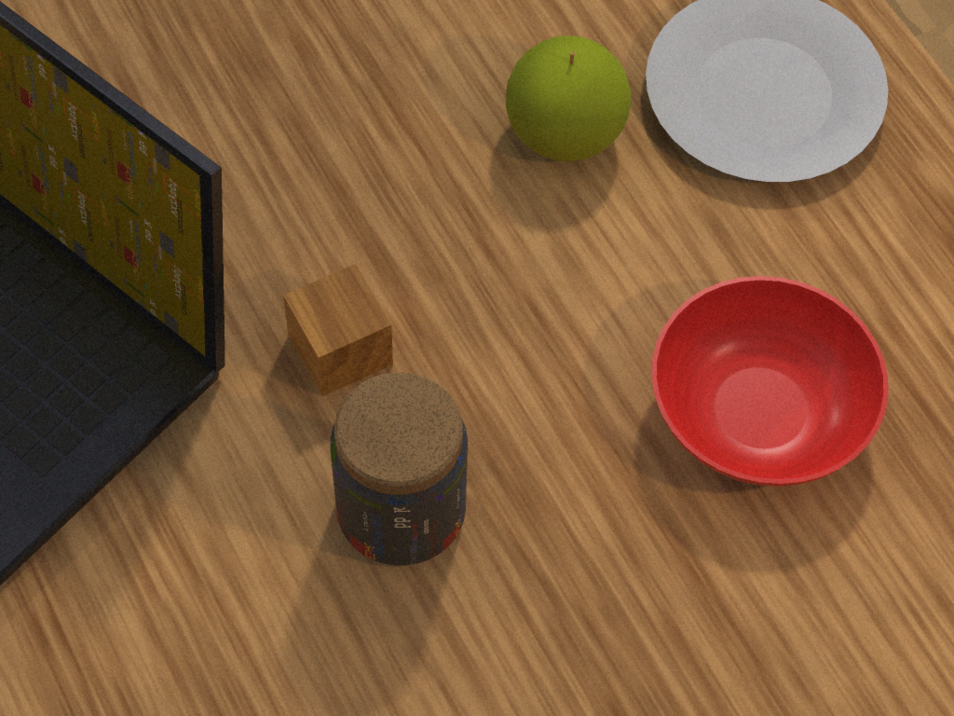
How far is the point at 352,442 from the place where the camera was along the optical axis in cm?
115.7

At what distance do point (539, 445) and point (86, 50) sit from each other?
0.435m

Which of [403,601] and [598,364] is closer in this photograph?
[403,601]

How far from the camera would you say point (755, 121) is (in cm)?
140.3

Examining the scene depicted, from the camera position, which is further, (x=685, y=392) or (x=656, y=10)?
(x=656, y=10)

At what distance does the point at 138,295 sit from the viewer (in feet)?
4.252

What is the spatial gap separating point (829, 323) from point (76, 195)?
1.562ft

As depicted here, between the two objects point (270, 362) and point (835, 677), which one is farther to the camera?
point (270, 362)

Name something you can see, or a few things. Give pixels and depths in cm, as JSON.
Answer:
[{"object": "bowl", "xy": [770, 380], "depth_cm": 130.3}, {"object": "plate", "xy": [767, 87], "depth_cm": 141.7}]

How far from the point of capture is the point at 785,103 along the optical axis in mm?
1411

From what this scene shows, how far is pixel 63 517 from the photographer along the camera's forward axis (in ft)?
4.072

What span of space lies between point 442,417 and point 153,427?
20.9cm

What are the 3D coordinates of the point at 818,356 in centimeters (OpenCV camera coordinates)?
(21.7, -0.1, 130.3)

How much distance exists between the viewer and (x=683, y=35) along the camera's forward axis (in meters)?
1.427

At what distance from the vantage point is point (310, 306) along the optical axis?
1.271m

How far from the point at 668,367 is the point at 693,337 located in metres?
0.030

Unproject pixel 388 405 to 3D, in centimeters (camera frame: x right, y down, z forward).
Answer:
(-5.1, 2.7, 116.9)

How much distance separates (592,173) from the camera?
1384mm
